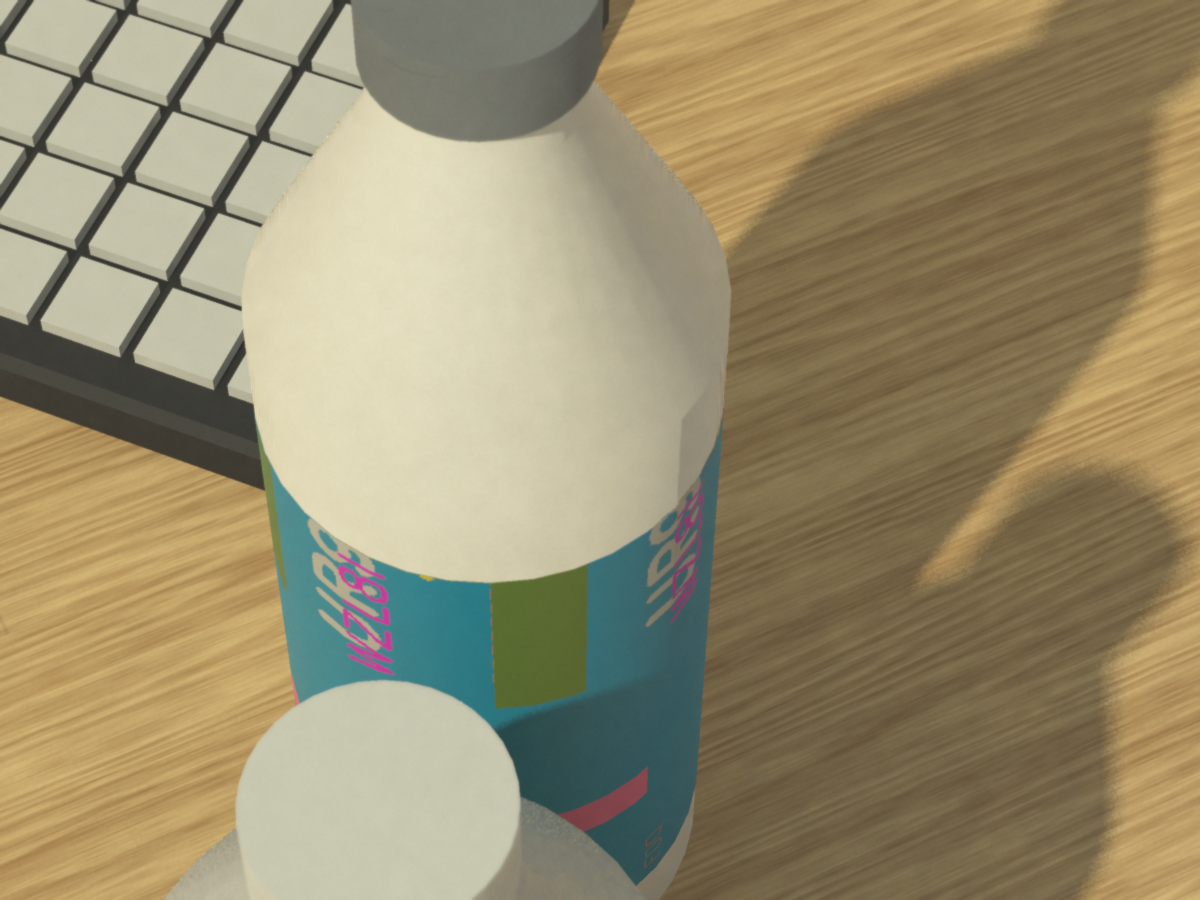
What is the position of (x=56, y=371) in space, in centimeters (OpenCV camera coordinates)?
(-9.9, -1.4, 57.5)

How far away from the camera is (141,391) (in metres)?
0.572

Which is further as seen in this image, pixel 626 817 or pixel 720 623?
pixel 720 623

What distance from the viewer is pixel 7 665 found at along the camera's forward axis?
556 mm

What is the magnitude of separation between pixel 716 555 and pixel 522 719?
0.404 feet

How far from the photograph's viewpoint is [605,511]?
0.415 m

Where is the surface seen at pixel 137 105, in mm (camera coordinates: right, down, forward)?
(-89, -66, 607)

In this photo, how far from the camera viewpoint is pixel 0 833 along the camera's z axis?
0.538m

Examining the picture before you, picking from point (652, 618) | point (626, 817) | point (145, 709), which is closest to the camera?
point (652, 618)

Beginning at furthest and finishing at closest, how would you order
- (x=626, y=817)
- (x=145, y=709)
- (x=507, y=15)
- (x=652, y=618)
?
(x=145, y=709)
(x=626, y=817)
(x=652, y=618)
(x=507, y=15)

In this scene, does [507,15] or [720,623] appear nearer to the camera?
[507,15]

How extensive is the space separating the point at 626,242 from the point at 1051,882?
0.184 metres

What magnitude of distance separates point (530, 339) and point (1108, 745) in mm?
194

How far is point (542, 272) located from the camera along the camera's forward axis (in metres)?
0.390

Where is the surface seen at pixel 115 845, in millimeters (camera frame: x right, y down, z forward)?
(-82, 67, 537)

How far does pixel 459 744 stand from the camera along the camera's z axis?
0.337 meters

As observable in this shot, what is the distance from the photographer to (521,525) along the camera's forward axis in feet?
1.349

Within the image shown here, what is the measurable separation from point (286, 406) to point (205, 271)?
17.8cm

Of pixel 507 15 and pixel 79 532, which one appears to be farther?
pixel 79 532

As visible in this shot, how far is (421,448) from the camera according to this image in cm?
40.2

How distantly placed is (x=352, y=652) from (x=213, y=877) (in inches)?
3.22

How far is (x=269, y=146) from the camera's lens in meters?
0.601

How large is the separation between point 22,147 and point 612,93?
11.8cm
